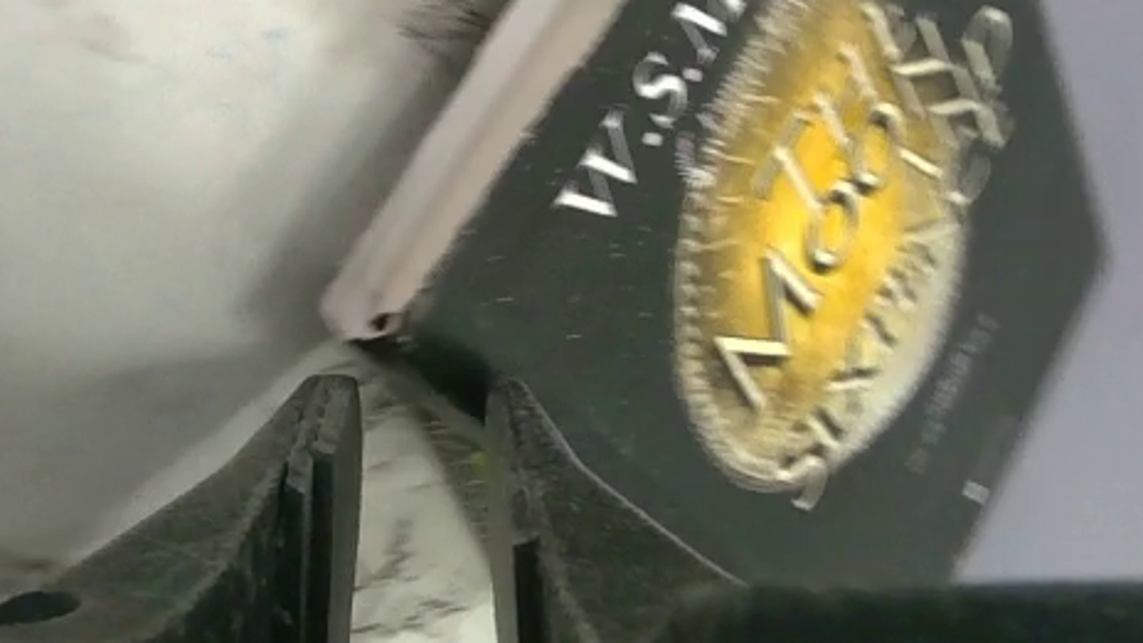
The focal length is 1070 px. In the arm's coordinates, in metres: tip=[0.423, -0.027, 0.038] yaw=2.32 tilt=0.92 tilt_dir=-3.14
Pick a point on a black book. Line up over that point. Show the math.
Black book: pixel (737, 227)
Spot straight below the gripper: (419, 401)
Gap right in the picture ≈ 0.061 m
Gap up in the picture ≈ 0.017 m
Picture right, in the arm's axes = (cos(yaw), sin(yaw)) = (cos(2.32), sin(2.32)) = (-0.681, 0.732)
Picture up, in the arm's axes = (-sin(yaw), cos(yaw)) = (-0.732, -0.681)
Move = gap right × picture right + gap up × picture up = 0.061 × (-0.681, 0.732) + 0.017 × (-0.732, -0.681) = (-0.054, 0.033) m
Target = tip + move = (0.423, -0.027) + (-0.054, 0.033) = (0.369, 0.006) m
Distance to move = √((-0.054)² + 0.033²) = 0.063 m
Lined up to begin with (within 0.02 m)? 0.063 ≥ 0.02, so no
